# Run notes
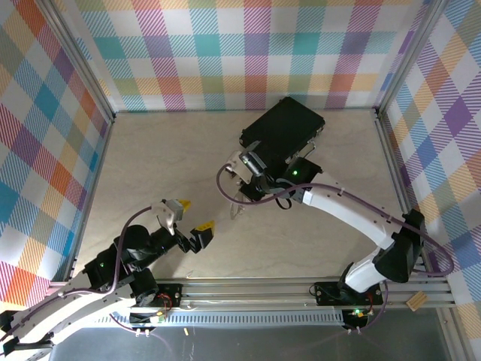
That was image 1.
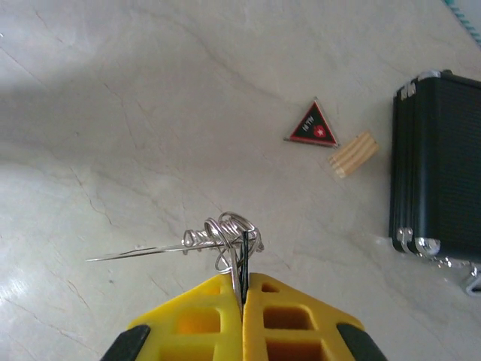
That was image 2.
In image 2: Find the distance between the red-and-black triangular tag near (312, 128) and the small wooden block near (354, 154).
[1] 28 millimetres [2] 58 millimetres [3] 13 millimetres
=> 2
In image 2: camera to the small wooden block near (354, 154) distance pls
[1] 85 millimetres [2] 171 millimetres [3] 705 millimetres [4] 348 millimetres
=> 4
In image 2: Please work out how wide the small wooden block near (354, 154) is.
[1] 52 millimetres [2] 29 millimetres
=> 2
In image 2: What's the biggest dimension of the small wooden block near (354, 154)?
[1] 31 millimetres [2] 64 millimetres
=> 2
